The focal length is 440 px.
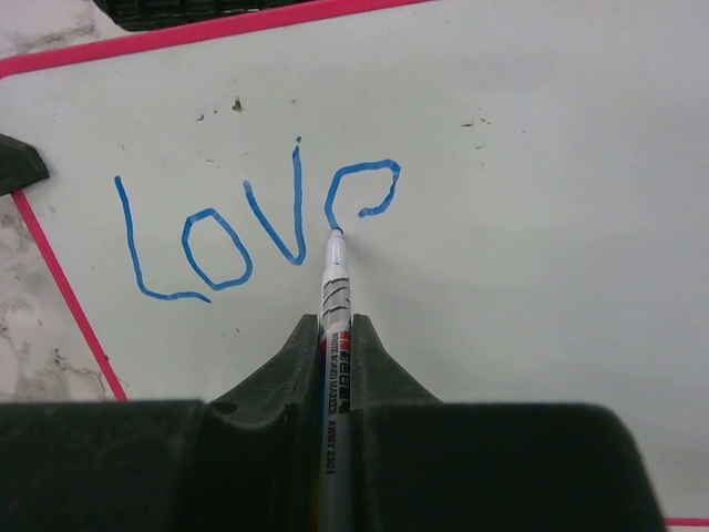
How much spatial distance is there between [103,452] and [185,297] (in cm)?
18.5

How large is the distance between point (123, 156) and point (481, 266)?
15.4 centimetres

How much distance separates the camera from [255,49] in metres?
0.152

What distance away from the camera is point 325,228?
0.595 feet

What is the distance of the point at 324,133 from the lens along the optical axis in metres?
0.163

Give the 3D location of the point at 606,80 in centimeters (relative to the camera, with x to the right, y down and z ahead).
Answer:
(8.4, -6.3, 14.5)

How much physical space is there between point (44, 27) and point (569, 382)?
59.9cm

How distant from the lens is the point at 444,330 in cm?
19.8

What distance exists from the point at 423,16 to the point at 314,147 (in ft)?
0.192

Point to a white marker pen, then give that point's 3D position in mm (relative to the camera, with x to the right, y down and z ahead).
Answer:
(334, 283), at (-8, 5, 151)

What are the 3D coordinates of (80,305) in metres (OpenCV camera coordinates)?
(-0.139, 0.018, 0.215)

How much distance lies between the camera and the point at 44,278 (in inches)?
15.75

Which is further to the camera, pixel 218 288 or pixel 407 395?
pixel 218 288

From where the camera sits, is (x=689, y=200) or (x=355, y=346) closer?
(x=355, y=346)

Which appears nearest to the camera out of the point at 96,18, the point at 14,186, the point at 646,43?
the point at 646,43

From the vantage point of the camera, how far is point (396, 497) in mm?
31

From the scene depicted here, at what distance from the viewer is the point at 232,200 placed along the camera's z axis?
0.180 m

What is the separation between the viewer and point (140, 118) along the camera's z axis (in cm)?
16.9
